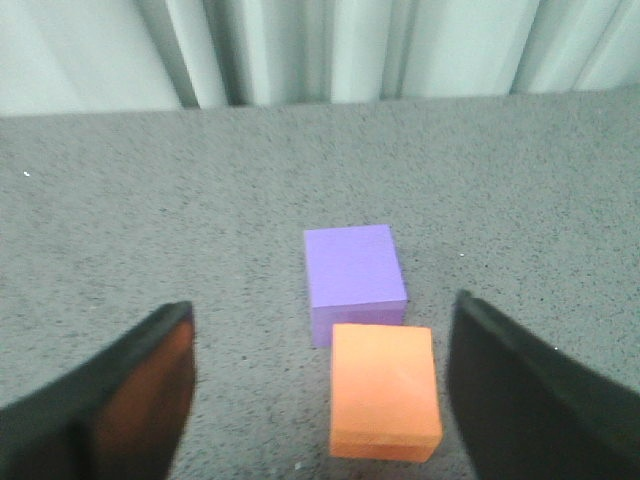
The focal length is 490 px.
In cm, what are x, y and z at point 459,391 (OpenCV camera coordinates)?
(3.0, 3.8, 10.7)

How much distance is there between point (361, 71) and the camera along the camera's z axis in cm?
50.0

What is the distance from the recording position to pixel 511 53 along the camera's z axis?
0.493 m

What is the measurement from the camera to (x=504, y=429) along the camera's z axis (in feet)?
0.289

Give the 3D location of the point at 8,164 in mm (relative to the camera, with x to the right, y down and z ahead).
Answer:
(-292, -50, 462)

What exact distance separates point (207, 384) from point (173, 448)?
25.1 cm

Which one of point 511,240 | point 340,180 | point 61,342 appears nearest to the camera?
point 61,342

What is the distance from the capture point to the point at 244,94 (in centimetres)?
53.3

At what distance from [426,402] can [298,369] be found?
102 mm

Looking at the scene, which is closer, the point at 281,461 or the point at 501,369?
the point at 501,369

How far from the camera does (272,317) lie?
365 mm

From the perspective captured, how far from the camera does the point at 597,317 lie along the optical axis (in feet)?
1.197

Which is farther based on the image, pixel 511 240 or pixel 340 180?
pixel 340 180

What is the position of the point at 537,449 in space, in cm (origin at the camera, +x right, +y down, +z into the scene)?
(3.4, 3.7, 7.8)

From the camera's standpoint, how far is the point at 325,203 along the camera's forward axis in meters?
0.432

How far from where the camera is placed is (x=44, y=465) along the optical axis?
61mm

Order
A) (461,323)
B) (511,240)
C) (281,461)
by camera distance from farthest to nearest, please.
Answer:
(511,240), (281,461), (461,323)

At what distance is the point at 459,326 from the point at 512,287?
0.298 metres

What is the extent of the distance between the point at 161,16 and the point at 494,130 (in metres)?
0.338

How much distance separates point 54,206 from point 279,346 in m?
0.240

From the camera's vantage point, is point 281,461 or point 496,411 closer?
point 496,411

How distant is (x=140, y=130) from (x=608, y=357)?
0.448 m

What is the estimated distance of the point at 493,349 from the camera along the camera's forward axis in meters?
0.093
